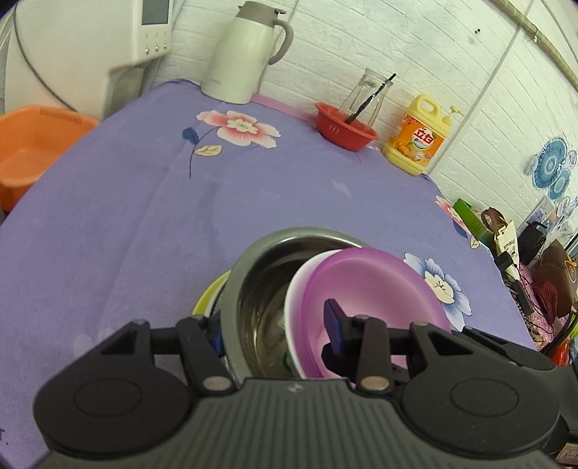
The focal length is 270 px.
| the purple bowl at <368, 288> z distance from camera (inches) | 7 |
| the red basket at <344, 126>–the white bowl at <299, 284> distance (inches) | 21 |
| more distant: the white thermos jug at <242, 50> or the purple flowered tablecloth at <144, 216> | white thermos jug |
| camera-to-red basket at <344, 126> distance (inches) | 23 |
